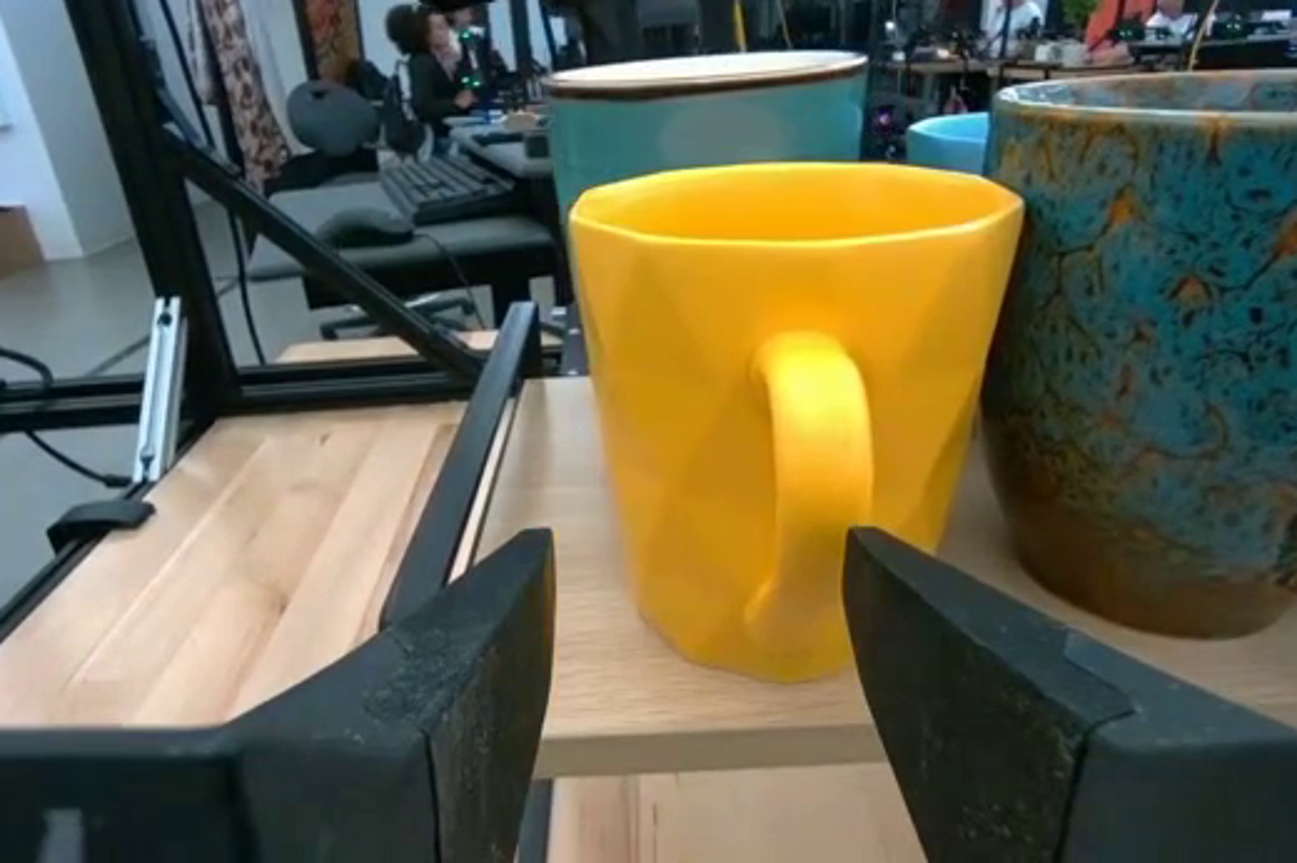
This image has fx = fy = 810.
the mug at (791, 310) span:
11.9 cm
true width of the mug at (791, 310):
7.3 cm
